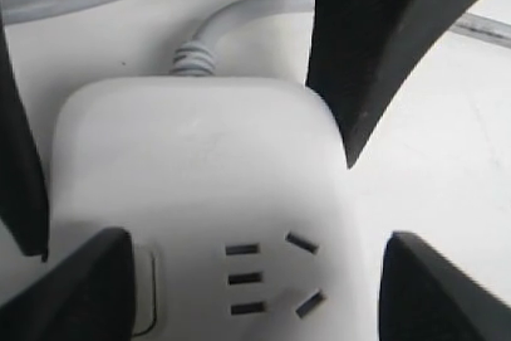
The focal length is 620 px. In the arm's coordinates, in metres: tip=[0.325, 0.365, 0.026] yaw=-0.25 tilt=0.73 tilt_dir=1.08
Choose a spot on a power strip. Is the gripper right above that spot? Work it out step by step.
Power strip: pixel (221, 171)
Going straight down, the gripper lands at: (247, 316)
Gap right in the picture: about -0.006 m
Gap up in the picture: about 0.032 m
Picture right, in the arm's axes = (cos(yaw), sin(yaw)) = (cos(-0.25), sin(-0.25)) = (0.969, -0.247)
Picture up, in the arm's axes = (-sin(yaw), cos(yaw)) = (0.247, 0.969)
Move = gap right * picture right + gap up * picture up = -0.006 * (0.969, -0.247) + 0.032 * (0.247, 0.969) = (0.002, 0.032) m
New position = tip + move = (0.325, 0.365) + (0.002, 0.032) = (0.327, 0.397) m
Distance to move = sqrt(0.002^2 + 0.032^2) = 0.032 m
Lined up (within 0.02 m)? 0.032 >= 0.02, so no
